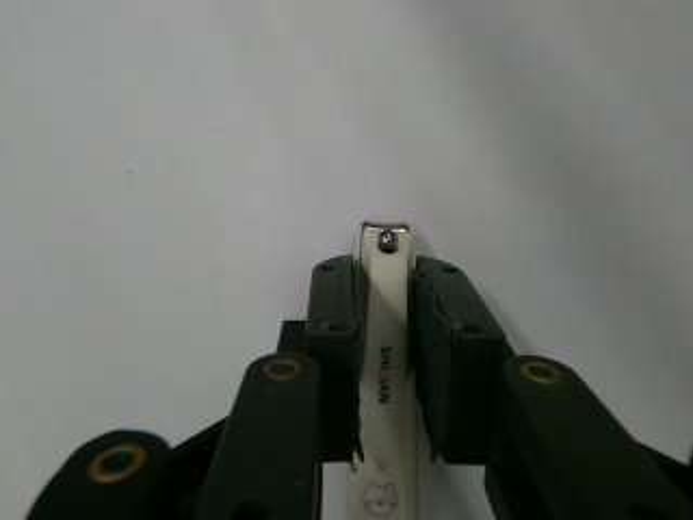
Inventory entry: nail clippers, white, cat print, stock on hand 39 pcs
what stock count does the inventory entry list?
39 pcs
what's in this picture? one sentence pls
A black two-fingered gripper is holding a white nail clipper with a cat drawing on it, over a plain pale grey surface.
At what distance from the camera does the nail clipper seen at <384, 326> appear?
Approx. 92mm.
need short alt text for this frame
Dark gripper jaws closed around a white nail clipper against a light grey background.
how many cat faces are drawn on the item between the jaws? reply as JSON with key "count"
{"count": 1}
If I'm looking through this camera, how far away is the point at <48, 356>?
Approx. 118mm.
